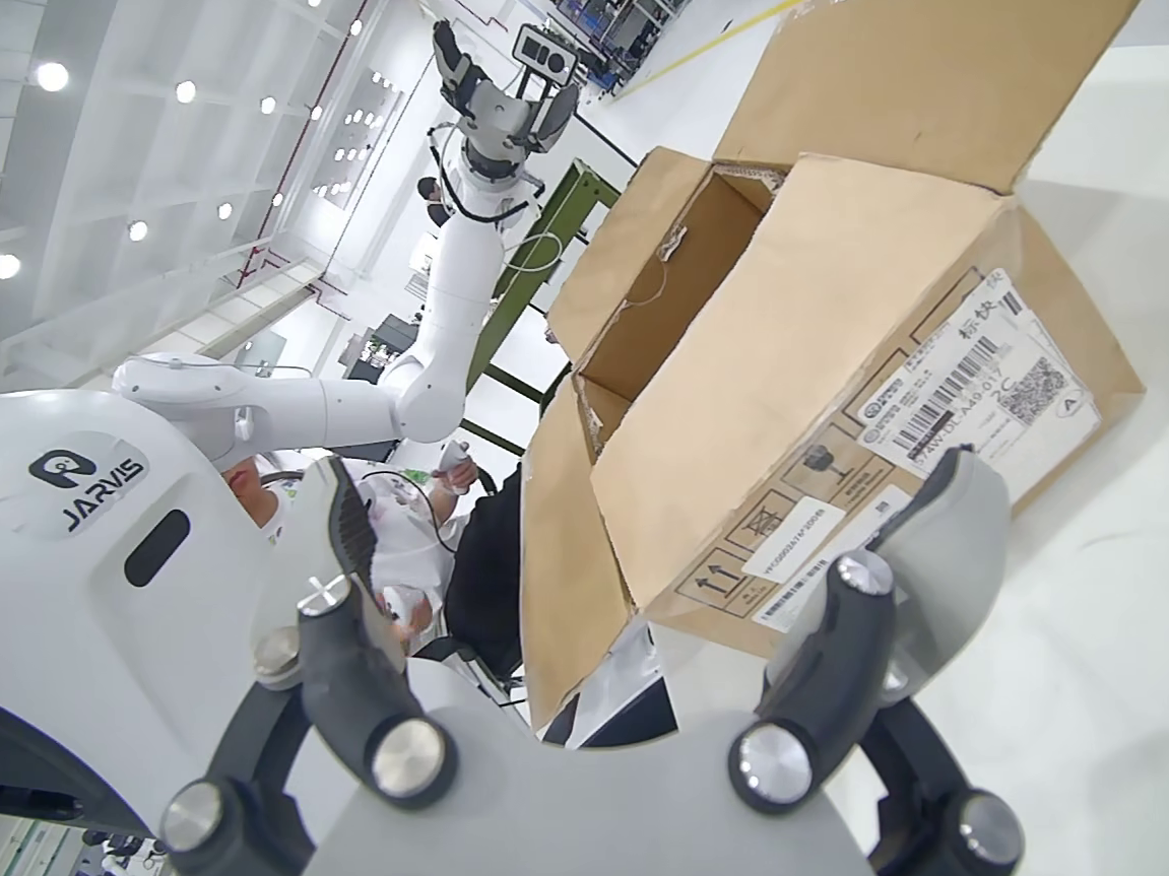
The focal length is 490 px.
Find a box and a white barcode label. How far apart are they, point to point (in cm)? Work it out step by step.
Box: at (783, 322), depth ~ 23.0 cm
White barcode label: at (990, 381), depth ~ 19.5 cm
Difference across the image ~ 8.4 cm
Depth difference = 23.0 - 19.5 = 3.5 cm
Total distance = sqrt(difference across the image**2 + depth difference**2) = sqrt(8.4**2 + 3.5**2) = 9.1 cm
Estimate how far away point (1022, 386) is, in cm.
19.9
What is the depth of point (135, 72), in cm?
350.4
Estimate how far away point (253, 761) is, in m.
0.07
